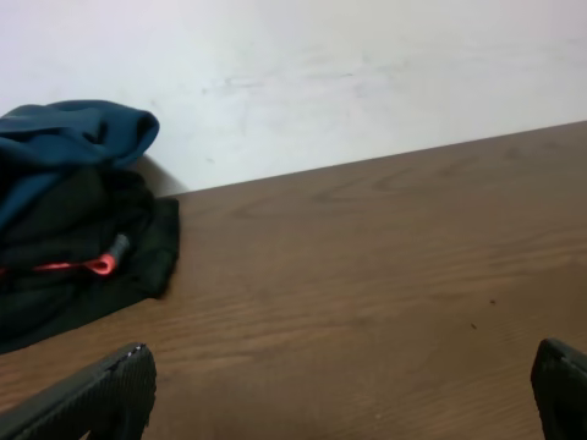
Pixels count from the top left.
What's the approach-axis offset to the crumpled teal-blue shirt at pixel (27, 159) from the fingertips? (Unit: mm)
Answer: Approximately 227 millimeters.
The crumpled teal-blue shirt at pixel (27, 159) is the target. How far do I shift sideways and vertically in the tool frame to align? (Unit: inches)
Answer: Move 9.6 inches to the left and 0.8 inches down.
